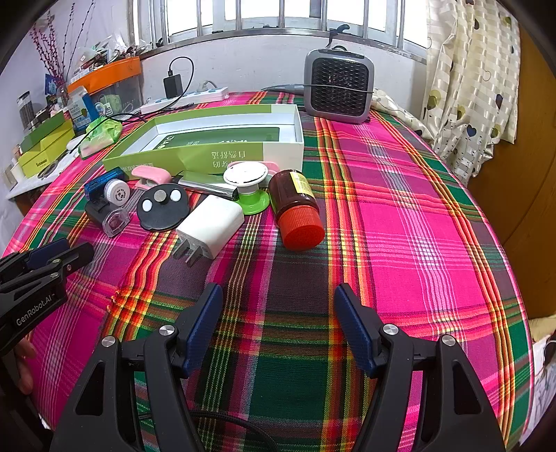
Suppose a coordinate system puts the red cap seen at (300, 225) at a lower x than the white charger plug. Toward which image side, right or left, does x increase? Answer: Left.
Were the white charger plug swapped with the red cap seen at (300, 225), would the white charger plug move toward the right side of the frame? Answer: Yes.
